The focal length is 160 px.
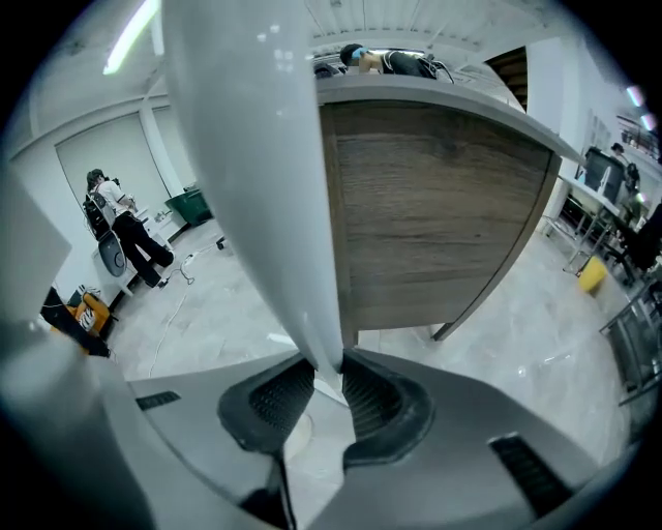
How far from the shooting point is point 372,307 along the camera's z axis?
34.9 cm

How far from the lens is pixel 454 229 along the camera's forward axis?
0.19m

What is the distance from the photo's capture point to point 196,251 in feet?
5.19

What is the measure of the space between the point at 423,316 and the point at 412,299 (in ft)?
0.36

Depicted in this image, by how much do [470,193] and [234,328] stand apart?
108.4 cm

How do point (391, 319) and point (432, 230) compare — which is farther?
point (391, 319)

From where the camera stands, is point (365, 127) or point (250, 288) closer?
point (365, 127)

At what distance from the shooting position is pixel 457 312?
37.2 centimetres

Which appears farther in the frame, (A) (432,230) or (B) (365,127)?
(A) (432,230)

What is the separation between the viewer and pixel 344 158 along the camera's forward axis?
0.14 m

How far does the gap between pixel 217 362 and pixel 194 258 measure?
4.600 feet

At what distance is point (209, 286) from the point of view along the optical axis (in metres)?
1.09

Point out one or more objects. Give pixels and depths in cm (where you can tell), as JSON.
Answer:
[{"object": "white broom handle", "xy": [260, 156]}, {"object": "desk", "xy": [434, 198], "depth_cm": 16.2}]

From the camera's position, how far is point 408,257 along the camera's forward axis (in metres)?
0.23

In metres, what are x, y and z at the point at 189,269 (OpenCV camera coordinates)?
(-1.501, -0.019, 1.323)

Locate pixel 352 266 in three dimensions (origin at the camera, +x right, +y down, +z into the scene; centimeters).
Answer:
(3.4, -0.8, 25.3)

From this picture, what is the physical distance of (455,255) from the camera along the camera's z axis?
22.6cm

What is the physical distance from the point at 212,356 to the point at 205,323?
0.27 metres
